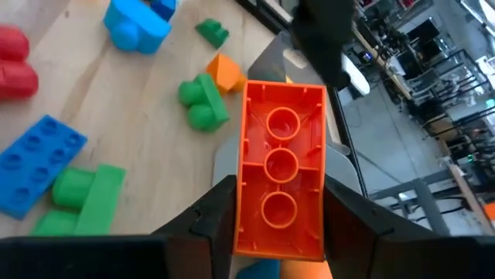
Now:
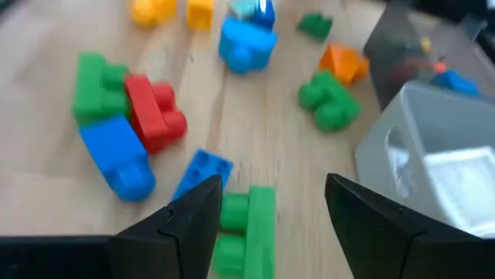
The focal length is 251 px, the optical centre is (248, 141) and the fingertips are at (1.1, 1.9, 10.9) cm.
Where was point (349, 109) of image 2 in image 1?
[219, 115]
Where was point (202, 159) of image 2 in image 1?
[48, 126]
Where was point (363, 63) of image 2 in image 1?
[243, 80]
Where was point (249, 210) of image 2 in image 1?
[90, 188]
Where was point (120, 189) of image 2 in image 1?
out of view
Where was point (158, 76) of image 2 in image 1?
[12, 19]
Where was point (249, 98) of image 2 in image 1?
[126, 78]
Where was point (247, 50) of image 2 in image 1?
[136, 30]
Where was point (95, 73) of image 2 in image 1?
out of view
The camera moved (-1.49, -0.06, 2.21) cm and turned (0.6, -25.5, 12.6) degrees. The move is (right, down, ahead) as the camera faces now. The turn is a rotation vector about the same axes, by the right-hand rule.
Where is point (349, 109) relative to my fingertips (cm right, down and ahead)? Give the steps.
Match in image 1: (219, 115)
Lens distortion: small
With the camera's turn undone = (219, 115) rotated by (-0.6, 25.5, -12.6) degrees = (328, 111)
Parallax in x = 328 - 349 = -21 px
Pixels from centre = 328 - 248 = 80 px
Depth = (focal length * move right - pixels from centre * move ahead) / parallax = (251 * (-1.49) - 80 * 2.21) / (-21) = (-373.99 - 176.8) / (-21) = -550.79 / (-21) = 26.2 cm
Right of the camera = (x - centre x) * depth / focal length = (349 - 248) * 26.2 / 251 = 10.5 cm
Down from the camera = (y - centre y) * depth / focal length = (109 - 141) * 26.2 / 251 = -3.3 cm
From the fingertips = (right, down, depth) - fingertips = (10.5, -3.3, 26.2) - (1.1, 1.9, 10.9) = (9.4, -5.2, 15.3) cm
Between the fingers? no
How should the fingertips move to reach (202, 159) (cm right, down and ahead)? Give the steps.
Match in image 1: (48, 126)
Lens distortion: small, but the shift is too small to rely on once the turn is undone
Estimated depth ≈ 19.6 cm
Right of the camera = (x - centre x) * depth / focal length = (202 - 248) * 19.6 / 251 = -3.6 cm
Down from the camera = (y - centre y) * depth / focal length = (159 - 141) * 19.6 / 251 = 1.4 cm
From the fingertips = (right, down, depth) - fingertips = (-3.6, 1.4, 19.6) - (1.1, 1.9, 10.9) = (-4.7, -0.5, 8.7) cm
Between the fingers? no
